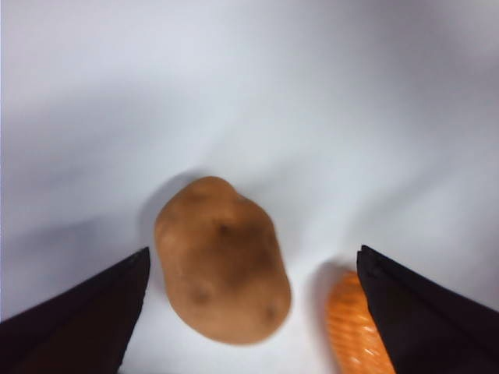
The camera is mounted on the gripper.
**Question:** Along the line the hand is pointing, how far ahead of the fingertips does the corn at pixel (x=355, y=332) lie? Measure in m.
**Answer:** Looks like 0.039 m.

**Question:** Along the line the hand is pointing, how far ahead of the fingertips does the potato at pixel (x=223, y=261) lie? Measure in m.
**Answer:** Looks like 0.029 m.

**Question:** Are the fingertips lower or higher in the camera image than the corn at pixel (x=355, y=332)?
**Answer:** The fingertips are higher in the camera image.

